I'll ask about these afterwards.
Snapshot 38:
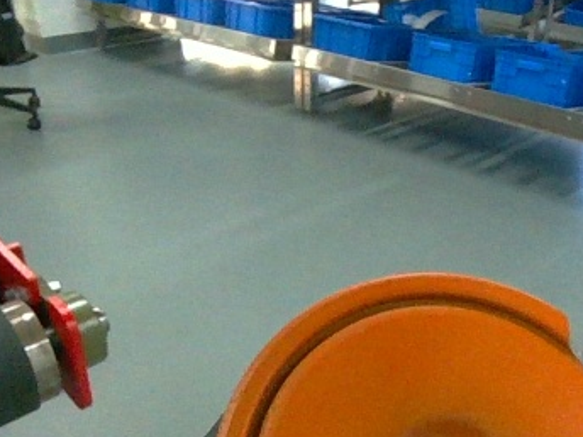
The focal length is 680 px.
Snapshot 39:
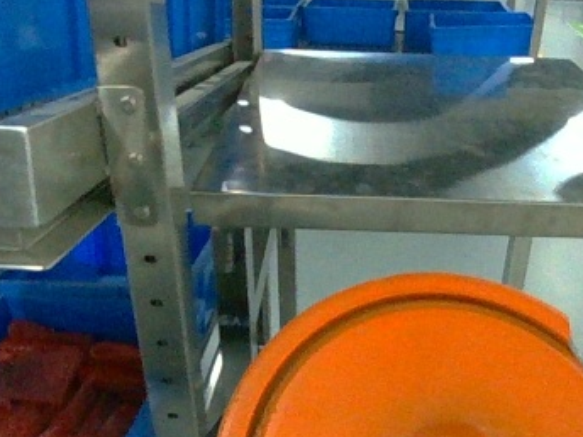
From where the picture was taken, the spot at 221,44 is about 114.8 centimetres away.
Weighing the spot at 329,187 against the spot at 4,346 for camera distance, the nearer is the spot at 329,187.
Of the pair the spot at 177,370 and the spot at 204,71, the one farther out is the spot at 204,71.
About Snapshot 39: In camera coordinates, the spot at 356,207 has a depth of 68.1 centimetres.
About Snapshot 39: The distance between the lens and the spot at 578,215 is 66.7 centimetres.
